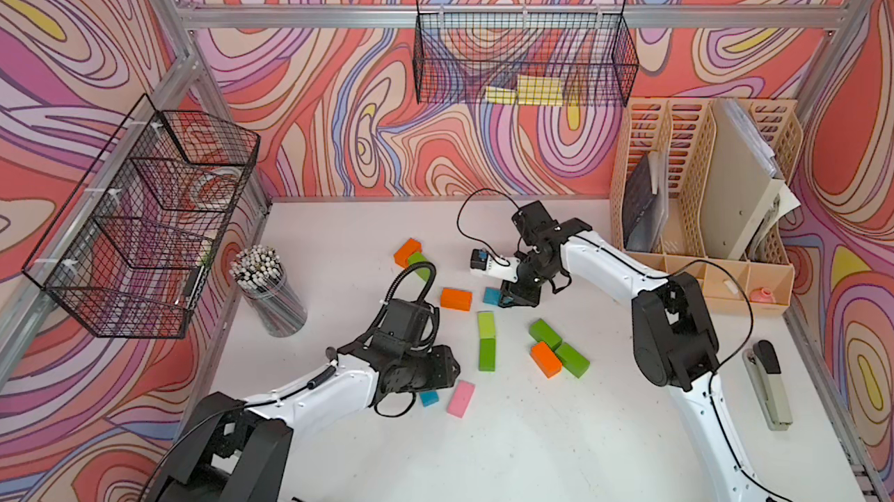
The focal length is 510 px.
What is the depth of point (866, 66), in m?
0.902
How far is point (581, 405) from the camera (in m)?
0.917
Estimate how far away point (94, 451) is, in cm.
73.3
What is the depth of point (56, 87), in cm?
67.7
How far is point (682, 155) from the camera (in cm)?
112.6
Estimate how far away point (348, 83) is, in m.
1.035
